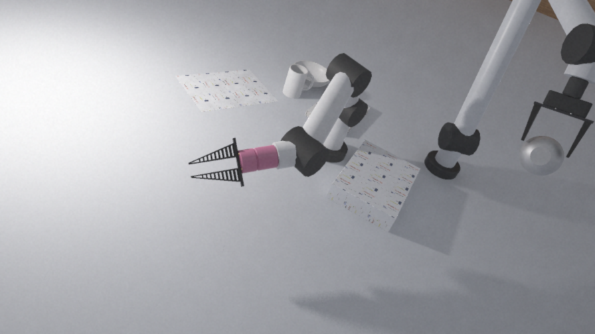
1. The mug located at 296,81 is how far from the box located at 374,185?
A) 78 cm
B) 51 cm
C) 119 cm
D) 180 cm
B) 51 cm
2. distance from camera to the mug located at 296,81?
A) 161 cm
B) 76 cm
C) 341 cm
A) 161 cm
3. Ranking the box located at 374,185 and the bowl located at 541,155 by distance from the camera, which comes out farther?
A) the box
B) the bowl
A) the box
